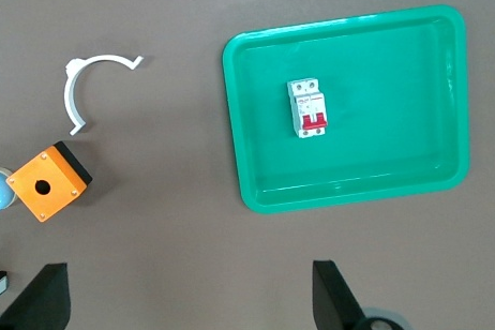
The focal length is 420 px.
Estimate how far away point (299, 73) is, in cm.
59.3
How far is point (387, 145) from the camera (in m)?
0.61
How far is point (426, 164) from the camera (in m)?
0.62
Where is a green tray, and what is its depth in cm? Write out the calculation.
Position in the image: (390, 73)
Edges: (232, 126), (467, 93)
Apparent span = √((467 - 232)² + (126 - 93)²) = 237 px
True span ≈ 32.6 cm
Distance = focal length · true span / apparent span = 420 · 32.6 / 237 = 57.8 cm
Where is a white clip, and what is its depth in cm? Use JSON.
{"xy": [76, 65], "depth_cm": 58.3}
